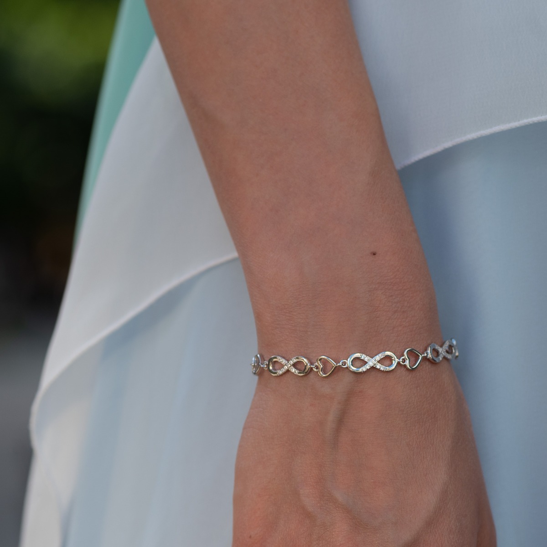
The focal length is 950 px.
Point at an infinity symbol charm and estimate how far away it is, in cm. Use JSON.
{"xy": [372, 361], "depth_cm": 28.5}
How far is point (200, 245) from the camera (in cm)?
36.1
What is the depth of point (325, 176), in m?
0.294
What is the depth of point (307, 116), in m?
0.297
